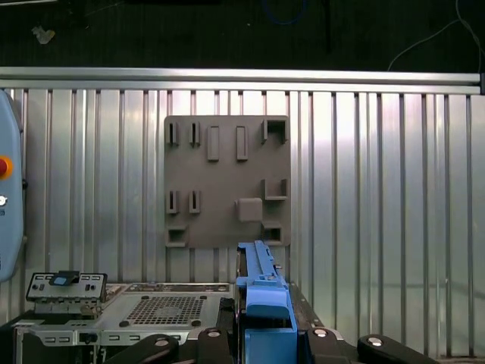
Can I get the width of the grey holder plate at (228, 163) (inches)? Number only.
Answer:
7.9
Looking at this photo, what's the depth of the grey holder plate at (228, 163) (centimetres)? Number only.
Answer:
48.9
